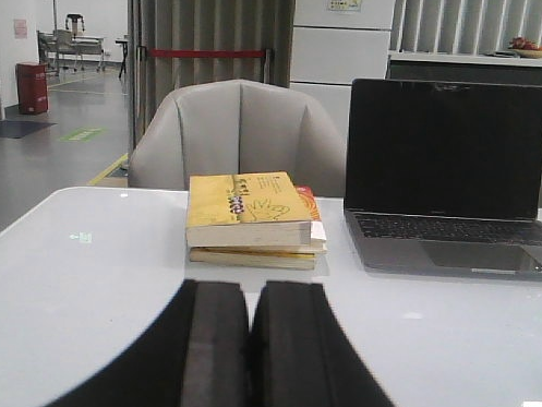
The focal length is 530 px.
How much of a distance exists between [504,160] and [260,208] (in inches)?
16.63

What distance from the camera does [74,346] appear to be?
0.475 m

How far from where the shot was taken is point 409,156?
2.737ft

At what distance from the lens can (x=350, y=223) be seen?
79.4 cm

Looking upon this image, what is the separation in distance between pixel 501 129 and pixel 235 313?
82.1 centimetres

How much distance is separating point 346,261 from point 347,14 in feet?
8.867

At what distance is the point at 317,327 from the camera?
98mm

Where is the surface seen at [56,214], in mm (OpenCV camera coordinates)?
(-321, 16, 792)

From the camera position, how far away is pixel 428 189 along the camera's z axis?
2.769 ft

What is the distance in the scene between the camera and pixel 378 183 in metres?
0.841

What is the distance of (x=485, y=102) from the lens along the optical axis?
0.823 m

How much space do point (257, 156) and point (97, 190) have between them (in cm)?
41.4

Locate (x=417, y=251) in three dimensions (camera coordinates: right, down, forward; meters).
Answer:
(0.189, 0.062, 0.701)

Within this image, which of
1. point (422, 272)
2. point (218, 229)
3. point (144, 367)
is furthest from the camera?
point (422, 272)

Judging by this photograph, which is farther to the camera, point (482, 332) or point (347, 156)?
point (347, 156)

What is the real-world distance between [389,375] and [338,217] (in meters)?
0.398

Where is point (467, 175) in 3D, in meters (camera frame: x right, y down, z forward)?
(0.303, -0.044, 0.841)

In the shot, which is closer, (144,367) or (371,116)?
(144,367)

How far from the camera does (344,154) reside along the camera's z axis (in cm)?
113.3

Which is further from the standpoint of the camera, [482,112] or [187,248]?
[482,112]

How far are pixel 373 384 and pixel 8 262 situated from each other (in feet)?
2.089

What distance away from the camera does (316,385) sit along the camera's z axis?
3.21 inches

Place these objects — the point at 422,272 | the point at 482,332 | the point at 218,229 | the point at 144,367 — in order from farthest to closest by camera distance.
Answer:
1. the point at 422,272
2. the point at 218,229
3. the point at 482,332
4. the point at 144,367
